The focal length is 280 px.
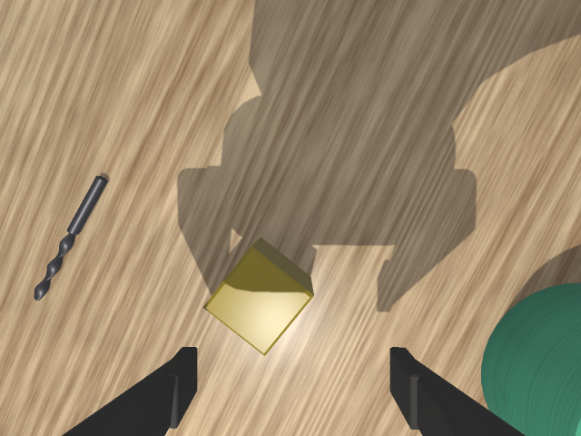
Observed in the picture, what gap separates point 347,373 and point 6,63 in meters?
0.23

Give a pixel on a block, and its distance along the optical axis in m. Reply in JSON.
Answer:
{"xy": [261, 296], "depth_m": 0.112}

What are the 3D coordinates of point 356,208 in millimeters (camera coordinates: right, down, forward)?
(33, -5, 141)

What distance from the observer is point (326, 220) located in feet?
0.47

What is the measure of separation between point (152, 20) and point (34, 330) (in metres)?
0.17

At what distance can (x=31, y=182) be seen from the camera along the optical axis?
14.5 cm

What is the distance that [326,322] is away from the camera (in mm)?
145

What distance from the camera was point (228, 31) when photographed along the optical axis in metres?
0.14

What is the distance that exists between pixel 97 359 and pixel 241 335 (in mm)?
94

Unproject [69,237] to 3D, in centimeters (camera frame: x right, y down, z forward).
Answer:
(-11.0, 1.0, 14.1)

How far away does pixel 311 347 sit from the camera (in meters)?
0.14

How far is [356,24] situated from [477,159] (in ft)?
0.29

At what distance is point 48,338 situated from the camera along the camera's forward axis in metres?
0.15

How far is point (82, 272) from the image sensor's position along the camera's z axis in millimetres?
147

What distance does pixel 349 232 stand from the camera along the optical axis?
142mm
